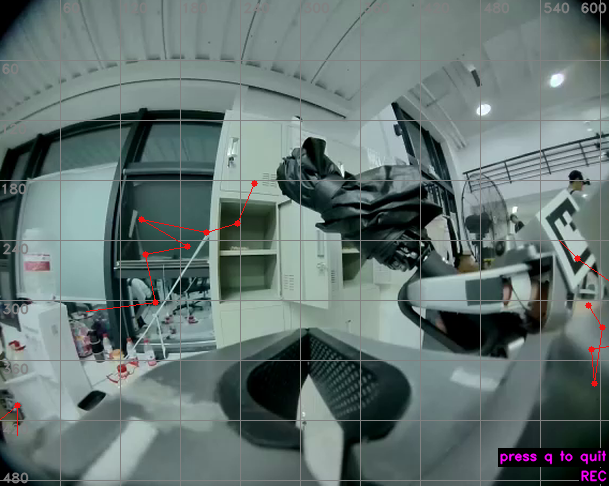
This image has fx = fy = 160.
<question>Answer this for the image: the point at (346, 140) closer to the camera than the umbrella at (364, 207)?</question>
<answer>nope</answer>
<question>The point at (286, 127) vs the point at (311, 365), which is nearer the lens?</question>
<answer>the point at (311, 365)</answer>
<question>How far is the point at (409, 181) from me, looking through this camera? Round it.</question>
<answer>approx. 13 cm</answer>
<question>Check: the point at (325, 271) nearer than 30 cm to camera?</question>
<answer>nope</answer>
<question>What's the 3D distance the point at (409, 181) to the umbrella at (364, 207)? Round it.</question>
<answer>approx. 5 cm</answer>
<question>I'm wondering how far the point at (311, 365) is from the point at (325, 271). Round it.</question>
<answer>approx. 42 cm</answer>
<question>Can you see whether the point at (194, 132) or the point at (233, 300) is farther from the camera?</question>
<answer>the point at (194, 132)</answer>
